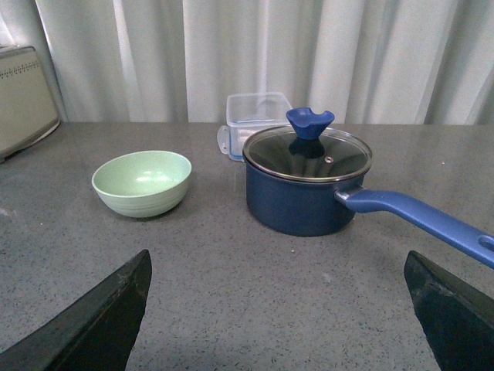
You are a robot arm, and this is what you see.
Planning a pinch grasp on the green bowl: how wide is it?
about 12.6 centimeters
